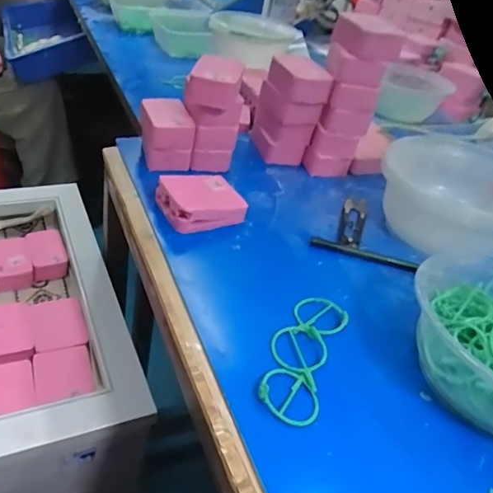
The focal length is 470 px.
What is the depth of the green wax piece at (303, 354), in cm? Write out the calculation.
Edges: (322, 298), (282, 422)
True size ≈ 8.8 cm
Size in the image = √((322 - 282)² + (422 - 298)²) = 130 px
Distance from the camera = focal length · true size / size in the image = 470 · 8.8 / 130 = 31.8 cm
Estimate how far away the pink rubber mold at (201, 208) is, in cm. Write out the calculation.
Edges: (157, 205), (246, 203)
True size ≈ 8.4 cm
Size in the image = √((246 - 157)² + (205 - 203)²) = 89 px
Distance from the camera = focal length · true size / size in the image = 470 · 8.4 / 89 = 44.4 cm
